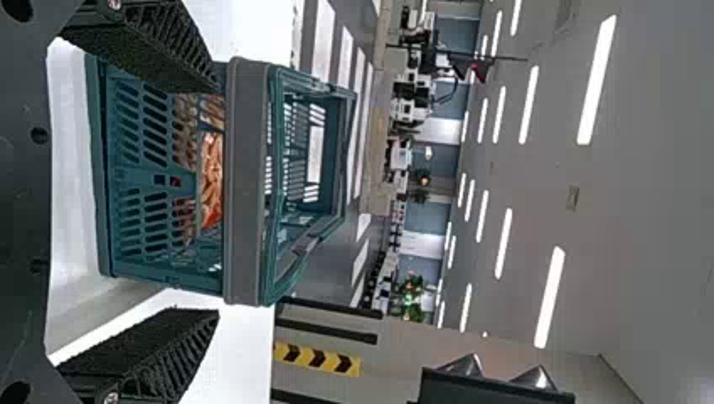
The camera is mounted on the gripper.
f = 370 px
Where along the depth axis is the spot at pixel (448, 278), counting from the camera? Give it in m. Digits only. 10.795
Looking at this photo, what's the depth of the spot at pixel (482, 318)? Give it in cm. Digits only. 712.2
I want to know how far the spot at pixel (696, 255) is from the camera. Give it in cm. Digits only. 216.5
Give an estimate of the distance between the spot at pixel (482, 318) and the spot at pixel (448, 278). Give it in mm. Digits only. 3682
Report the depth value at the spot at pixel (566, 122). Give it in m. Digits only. 4.397
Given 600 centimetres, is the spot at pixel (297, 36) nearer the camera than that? yes
